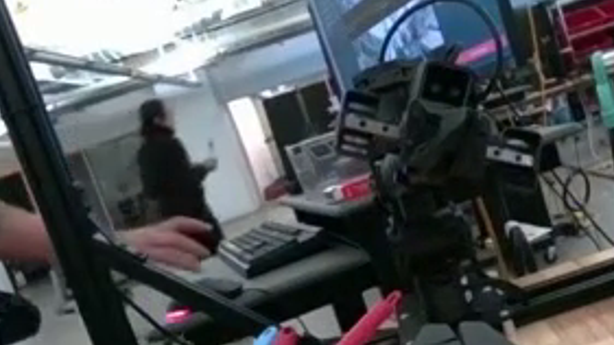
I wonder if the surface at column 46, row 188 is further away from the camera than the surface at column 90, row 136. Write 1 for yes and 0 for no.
0
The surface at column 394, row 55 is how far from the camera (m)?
That's 1.33 meters.
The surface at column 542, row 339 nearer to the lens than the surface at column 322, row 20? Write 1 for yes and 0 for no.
1
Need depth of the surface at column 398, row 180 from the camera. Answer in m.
Depth: 0.68 meters.
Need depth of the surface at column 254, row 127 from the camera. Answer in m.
5.30 meters or so.
